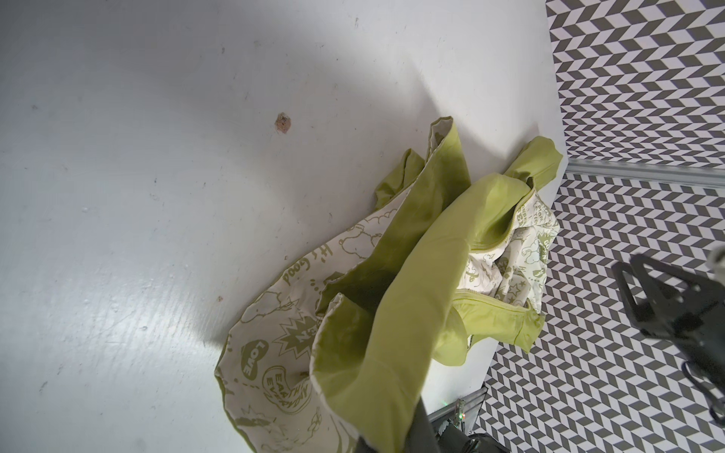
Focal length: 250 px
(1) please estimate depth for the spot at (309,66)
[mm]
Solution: 186 millimeters.
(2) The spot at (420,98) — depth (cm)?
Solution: 27.2 centimeters.
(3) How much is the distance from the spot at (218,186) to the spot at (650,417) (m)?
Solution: 0.929 meters.
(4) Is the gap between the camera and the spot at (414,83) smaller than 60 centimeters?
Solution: Yes.
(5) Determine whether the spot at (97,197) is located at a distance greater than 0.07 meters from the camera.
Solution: Yes.
